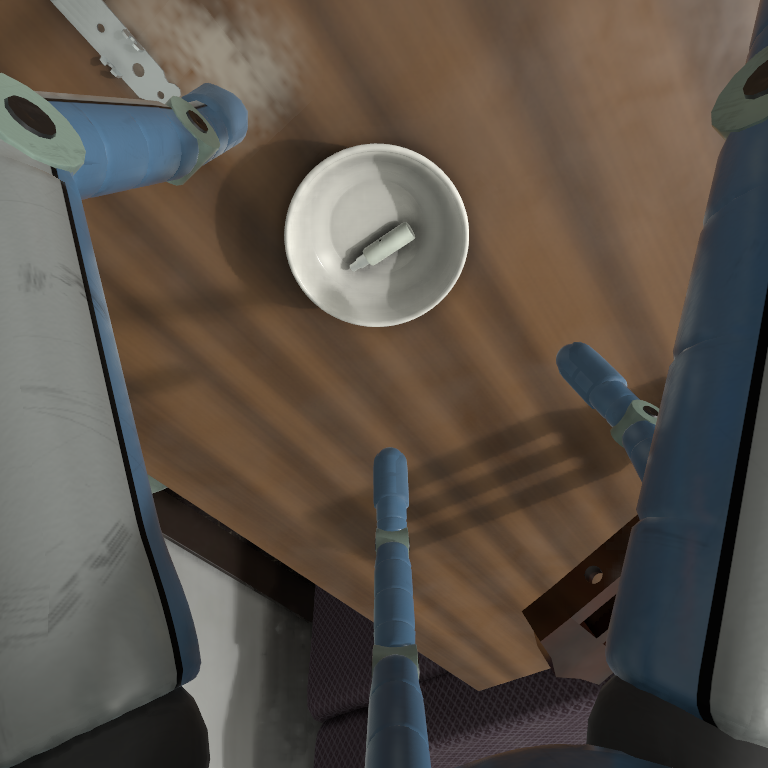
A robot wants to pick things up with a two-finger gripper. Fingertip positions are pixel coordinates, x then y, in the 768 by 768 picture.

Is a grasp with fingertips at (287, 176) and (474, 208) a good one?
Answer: Yes

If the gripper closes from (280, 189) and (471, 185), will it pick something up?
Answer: Yes

